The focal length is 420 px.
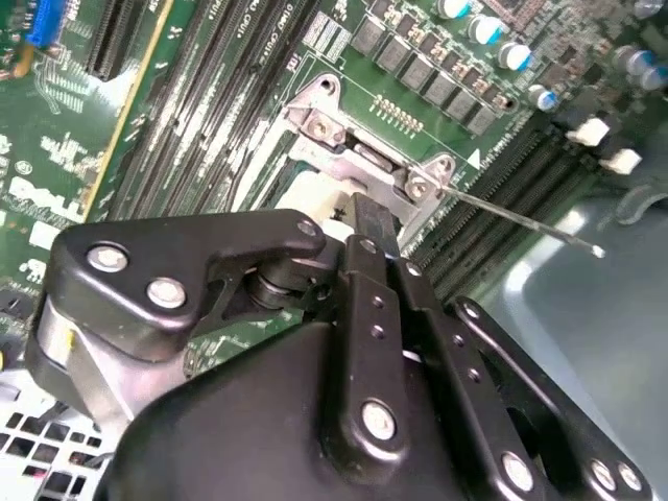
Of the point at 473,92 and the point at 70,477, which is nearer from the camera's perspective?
the point at 473,92

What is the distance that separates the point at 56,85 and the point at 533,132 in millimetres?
175

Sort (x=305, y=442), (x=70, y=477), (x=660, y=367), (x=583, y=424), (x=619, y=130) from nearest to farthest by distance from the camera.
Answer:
(x=305, y=442)
(x=583, y=424)
(x=660, y=367)
(x=619, y=130)
(x=70, y=477)

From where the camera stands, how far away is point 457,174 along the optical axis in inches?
6.69

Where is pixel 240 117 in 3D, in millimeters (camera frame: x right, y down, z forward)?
(-33, -48, 150)

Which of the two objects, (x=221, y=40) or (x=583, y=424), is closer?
(x=583, y=424)

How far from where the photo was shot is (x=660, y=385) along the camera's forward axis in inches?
5.04

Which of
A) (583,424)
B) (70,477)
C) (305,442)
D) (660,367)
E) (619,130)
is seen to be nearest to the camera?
(305,442)

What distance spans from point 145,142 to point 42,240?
7.0 centimetres

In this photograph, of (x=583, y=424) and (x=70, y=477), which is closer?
(x=583, y=424)

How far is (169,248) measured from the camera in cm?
7.9

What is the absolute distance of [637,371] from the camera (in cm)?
13.5

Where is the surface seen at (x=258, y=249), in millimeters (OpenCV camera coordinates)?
(-17, 0, 95)

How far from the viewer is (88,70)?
132 mm

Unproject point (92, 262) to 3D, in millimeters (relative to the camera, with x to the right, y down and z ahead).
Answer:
(-39, 2, 66)

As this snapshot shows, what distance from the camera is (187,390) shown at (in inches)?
2.37

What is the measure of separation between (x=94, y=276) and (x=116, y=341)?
0.012 m

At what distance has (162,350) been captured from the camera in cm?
6.8

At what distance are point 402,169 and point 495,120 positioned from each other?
0.130 ft

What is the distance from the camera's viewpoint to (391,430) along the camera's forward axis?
0.062 m

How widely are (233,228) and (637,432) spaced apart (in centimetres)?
13.7

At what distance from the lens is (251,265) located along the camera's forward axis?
98 mm

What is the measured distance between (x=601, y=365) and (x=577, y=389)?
0.012 meters
